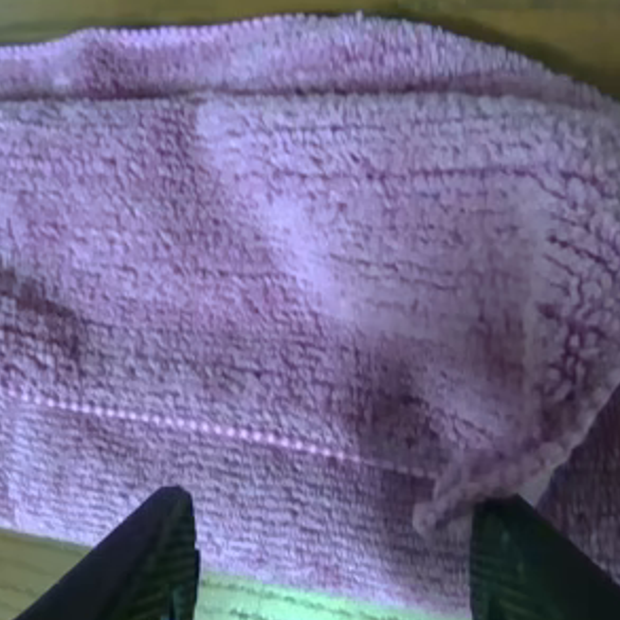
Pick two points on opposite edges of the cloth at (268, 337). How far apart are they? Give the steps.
Actual span ≈ 11.1 cm
Edges: (227, 568), (326, 21)
Apparent span = √((326 - 227)² + (568 - 21)²) = 556 px
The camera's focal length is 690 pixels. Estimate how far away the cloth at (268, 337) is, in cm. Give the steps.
Distance from the camera = focal length · actual span / apparent span = 690 · 11.1 / 556 = 13.8 cm
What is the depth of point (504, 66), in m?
0.128
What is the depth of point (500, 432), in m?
0.105
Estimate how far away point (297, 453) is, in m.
0.125
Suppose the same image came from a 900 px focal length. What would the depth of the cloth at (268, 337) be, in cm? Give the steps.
Distance from the camera = focal length · actual span / apparent span = 900 · 11.1 / 556 = 18.0 cm
